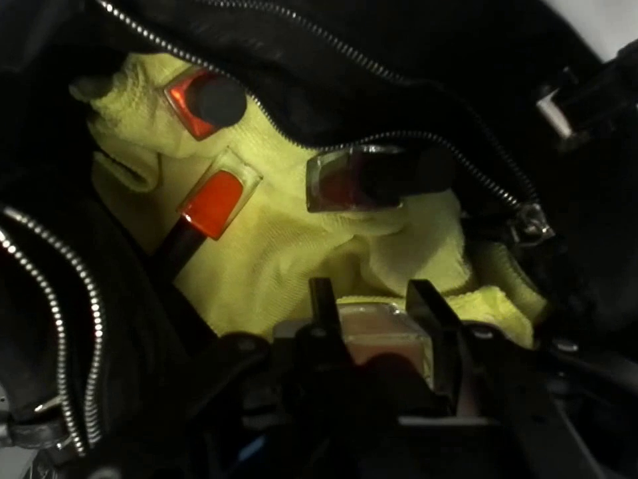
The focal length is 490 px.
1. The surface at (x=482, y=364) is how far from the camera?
It's roughly 10.9 cm from the lens.
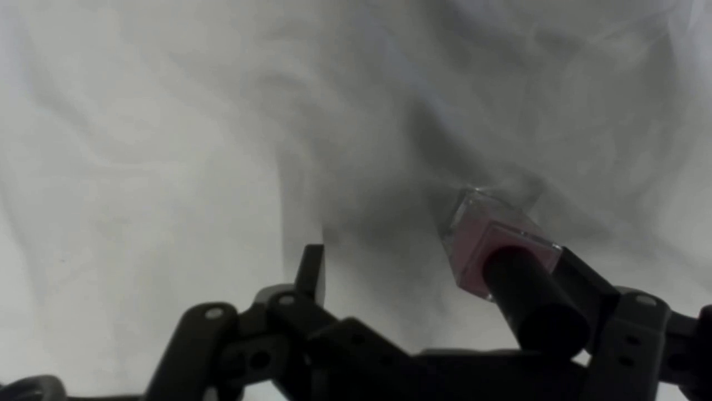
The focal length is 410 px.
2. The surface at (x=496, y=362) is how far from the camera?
It's roughly 9.3 cm from the lens.
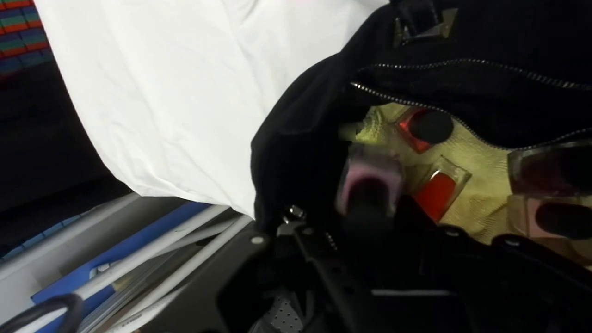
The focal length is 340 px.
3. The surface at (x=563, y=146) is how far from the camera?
It's roughly 17.3 cm from the lens.
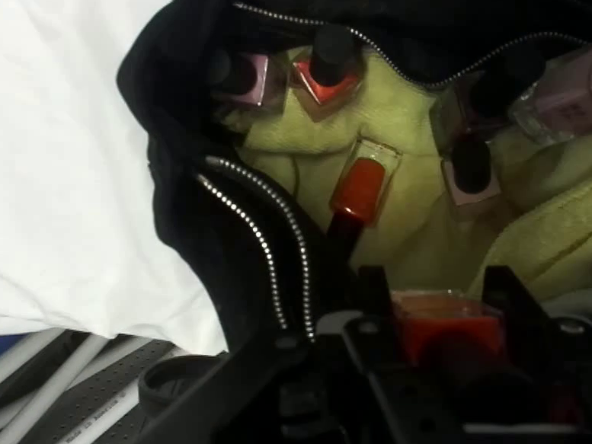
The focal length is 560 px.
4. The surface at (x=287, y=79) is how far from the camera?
It's roughly 27.5 cm from the lens.
